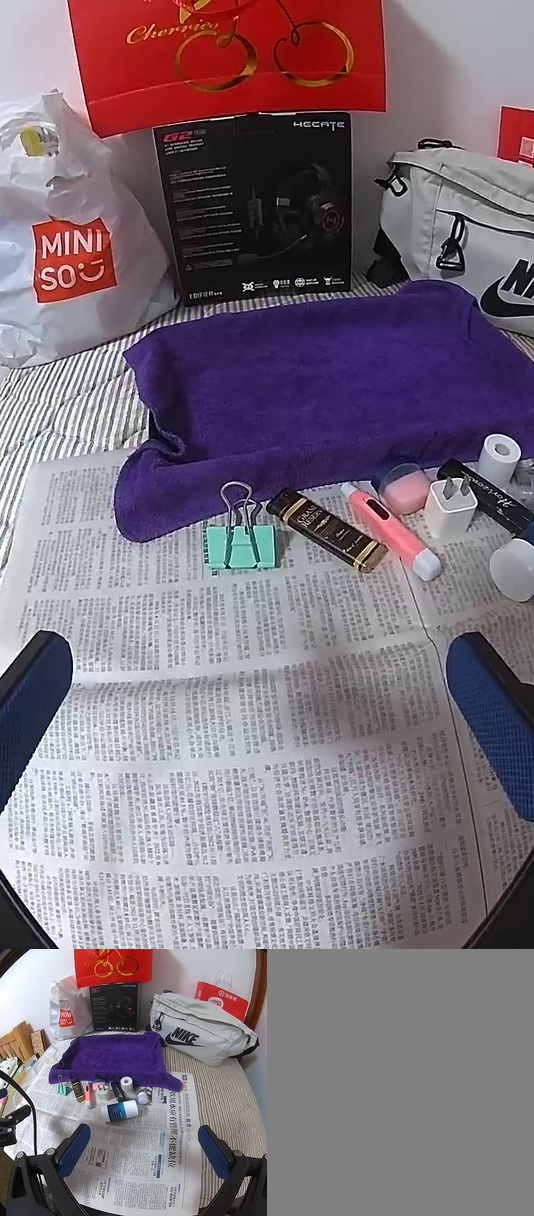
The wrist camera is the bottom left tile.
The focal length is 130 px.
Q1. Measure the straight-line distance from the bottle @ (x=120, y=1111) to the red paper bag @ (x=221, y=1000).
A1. Just about 54.6 cm.

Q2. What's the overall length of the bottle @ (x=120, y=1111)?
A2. Around 7.6 cm long.

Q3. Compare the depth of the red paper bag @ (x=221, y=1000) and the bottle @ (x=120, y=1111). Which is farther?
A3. Farther: the red paper bag

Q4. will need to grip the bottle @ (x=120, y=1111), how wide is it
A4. The bottle @ (x=120, y=1111): about 3.7 cm.

